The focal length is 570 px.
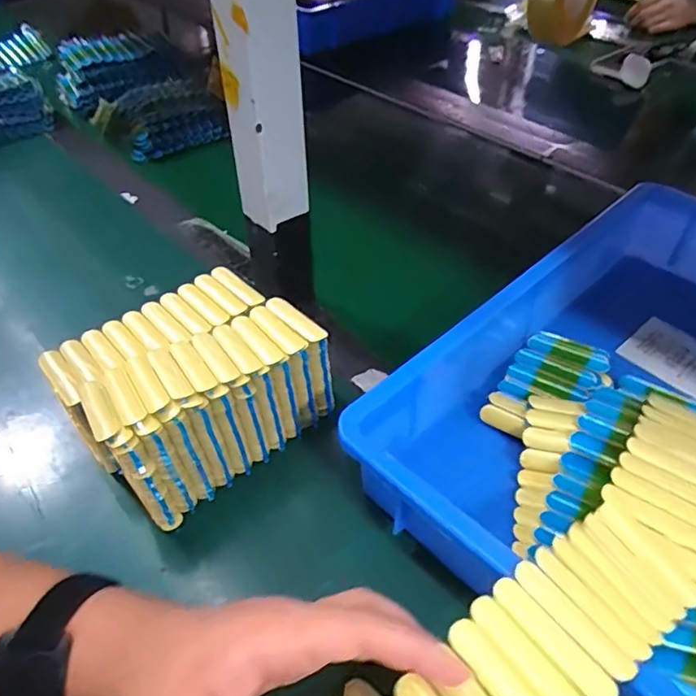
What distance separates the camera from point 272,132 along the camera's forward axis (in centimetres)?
41.4

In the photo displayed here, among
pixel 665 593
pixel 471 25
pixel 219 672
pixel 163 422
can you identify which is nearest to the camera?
pixel 219 672

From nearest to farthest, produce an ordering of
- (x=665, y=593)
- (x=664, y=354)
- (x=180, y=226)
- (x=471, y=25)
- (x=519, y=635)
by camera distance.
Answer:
(x=519, y=635)
(x=665, y=593)
(x=664, y=354)
(x=180, y=226)
(x=471, y=25)

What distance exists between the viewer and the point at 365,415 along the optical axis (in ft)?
1.160

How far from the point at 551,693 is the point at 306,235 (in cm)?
36.9

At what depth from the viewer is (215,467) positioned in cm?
39.6

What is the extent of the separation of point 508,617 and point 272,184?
1.098 ft

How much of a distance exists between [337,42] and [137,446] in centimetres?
99.0

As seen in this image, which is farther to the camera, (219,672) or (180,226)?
(180,226)

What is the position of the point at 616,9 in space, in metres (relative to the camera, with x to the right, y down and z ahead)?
(0.599, -0.755, 1.247)

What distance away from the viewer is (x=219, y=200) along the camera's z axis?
888 millimetres

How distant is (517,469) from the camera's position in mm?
405

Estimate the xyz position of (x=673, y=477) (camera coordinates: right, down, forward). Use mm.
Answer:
(199, 79, 345)

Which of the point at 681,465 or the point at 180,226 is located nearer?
the point at 681,465

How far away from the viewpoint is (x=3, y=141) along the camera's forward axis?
79.4cm

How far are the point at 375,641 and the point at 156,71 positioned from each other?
0.870m

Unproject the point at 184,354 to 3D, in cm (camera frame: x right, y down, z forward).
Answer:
(-11.7, 0.4, 40.6)

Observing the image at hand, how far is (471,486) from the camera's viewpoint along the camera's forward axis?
0.396 m

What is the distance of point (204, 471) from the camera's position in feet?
1.274

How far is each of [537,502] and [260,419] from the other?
19.9 cm

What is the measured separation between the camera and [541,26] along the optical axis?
2.608 ft

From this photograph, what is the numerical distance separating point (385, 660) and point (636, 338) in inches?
15.45

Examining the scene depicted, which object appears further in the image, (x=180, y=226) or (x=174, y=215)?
(x=174, y=215)
